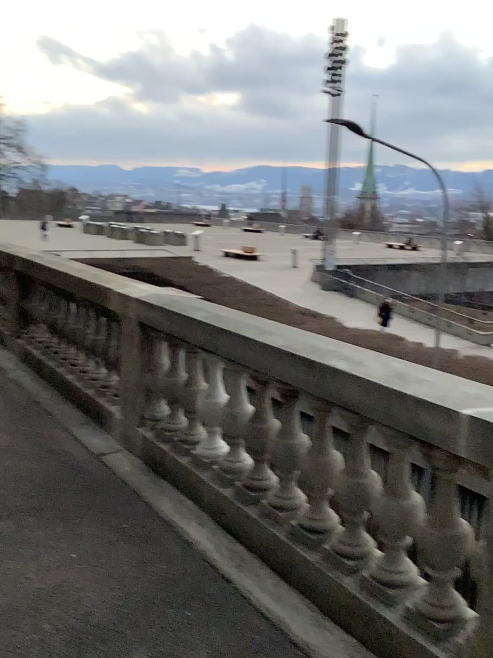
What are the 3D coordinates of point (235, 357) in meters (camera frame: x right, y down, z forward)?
(-0.06, 0.15, 3.92)

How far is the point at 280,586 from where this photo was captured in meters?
3.36

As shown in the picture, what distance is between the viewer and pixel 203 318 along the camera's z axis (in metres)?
4.10

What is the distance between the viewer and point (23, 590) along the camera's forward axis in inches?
127

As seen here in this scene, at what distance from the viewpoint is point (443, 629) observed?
2709 millimetres

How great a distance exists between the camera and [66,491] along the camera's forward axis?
4.29m

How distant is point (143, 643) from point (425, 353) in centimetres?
157

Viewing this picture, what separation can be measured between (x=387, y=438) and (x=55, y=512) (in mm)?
1970

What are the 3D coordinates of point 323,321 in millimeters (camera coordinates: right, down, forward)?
(364, -33, 3542)

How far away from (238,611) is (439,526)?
3.21ft

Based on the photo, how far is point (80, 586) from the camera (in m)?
3.27

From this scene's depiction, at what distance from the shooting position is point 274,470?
373 cm

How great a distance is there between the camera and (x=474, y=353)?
9.90 ft

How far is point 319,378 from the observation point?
125 inches

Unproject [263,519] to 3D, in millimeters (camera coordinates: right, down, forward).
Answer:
(84, 930, 3699)
